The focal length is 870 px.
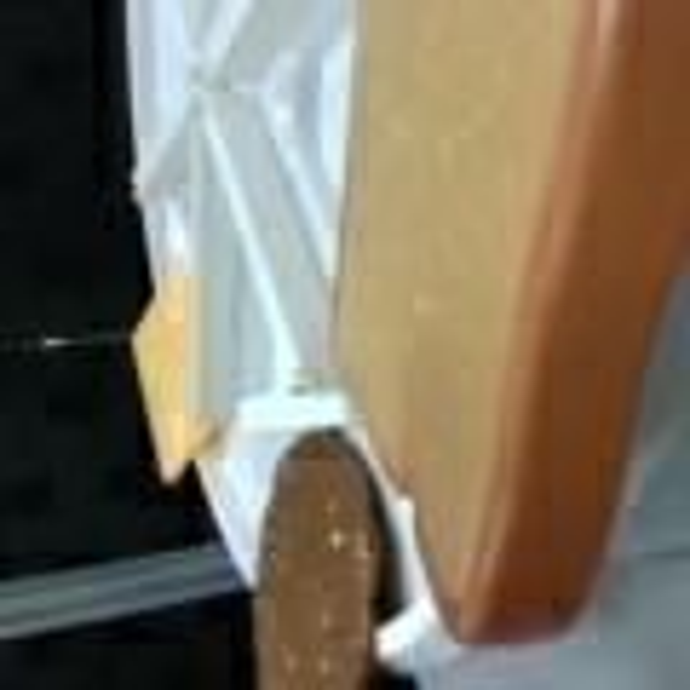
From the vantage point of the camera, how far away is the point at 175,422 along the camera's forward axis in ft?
0.979

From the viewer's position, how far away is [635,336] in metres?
0.079

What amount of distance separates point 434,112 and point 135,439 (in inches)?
25.14

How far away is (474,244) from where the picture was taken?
0.298 feet

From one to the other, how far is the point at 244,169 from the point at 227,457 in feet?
0.414

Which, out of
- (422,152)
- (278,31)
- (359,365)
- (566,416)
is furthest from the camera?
(278,31)

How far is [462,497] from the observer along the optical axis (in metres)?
0.095

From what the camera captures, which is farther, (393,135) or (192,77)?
(192,77)

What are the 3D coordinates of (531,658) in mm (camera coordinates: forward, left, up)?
(286, -52, -93)

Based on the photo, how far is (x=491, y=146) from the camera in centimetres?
8.6

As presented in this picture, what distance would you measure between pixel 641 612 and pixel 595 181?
0.201 metres

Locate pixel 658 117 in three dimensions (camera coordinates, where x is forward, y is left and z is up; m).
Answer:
(0.068, -0.022, 0.020)

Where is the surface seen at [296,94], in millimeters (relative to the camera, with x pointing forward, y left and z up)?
(190, 17, 60)

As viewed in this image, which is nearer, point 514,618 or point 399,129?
point 514,618

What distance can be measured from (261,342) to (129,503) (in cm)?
52.8

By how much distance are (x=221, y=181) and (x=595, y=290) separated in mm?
154

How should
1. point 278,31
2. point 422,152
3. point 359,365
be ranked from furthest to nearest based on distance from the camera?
point 278,31 → point 359,365 → point 422,152

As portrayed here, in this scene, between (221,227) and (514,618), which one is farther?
(221,227)

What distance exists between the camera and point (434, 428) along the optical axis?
105 millimetres

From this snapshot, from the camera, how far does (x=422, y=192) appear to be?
107 mm

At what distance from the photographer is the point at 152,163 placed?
260 mm

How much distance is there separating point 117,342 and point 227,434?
41.7 centimetres

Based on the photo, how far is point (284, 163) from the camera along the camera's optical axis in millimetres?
189
